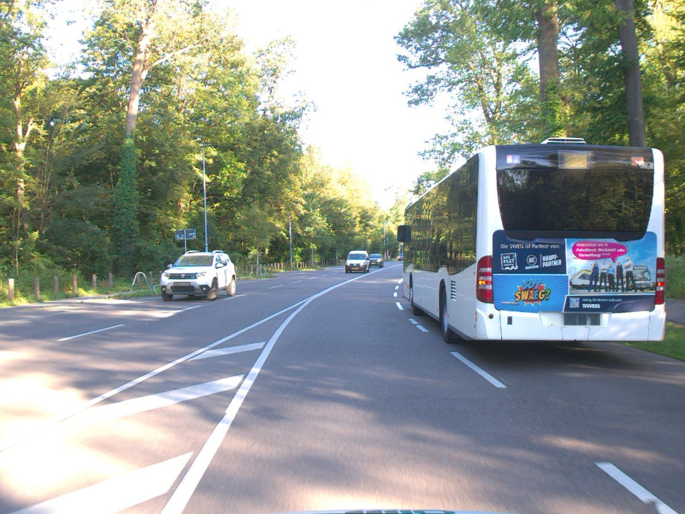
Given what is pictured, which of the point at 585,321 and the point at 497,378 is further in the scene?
the point at 497,378

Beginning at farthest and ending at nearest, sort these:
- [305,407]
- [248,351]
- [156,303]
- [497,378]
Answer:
[156,303] → [248,351] → [497,378] → [305,407]

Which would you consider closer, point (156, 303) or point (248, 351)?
point (248, 351)

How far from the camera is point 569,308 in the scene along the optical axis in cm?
821

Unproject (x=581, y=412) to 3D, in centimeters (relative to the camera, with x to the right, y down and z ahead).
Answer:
(236, 146, 675)

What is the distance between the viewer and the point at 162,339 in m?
13.2

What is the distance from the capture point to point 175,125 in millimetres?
50783

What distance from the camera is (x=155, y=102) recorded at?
155ft

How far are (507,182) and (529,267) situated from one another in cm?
100

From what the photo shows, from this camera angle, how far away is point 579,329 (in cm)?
817

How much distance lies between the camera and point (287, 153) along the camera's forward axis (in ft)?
214

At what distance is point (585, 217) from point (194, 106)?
43.4 meters

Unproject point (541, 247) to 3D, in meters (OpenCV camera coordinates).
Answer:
(2.36, -0.11, 8.14)

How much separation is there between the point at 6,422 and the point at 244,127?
163 feet

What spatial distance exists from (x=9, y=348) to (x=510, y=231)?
8.89 m

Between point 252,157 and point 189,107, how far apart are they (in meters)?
13.1

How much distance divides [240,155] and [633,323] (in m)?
56.9

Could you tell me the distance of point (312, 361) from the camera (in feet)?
34.0

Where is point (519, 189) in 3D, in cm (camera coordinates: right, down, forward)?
(213, -77, 825)

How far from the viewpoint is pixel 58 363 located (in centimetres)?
1027

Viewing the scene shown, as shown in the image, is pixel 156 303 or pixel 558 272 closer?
pixel 558 272

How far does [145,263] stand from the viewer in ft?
145

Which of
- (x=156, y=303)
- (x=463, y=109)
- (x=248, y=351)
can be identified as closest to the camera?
(x=248, y=351)
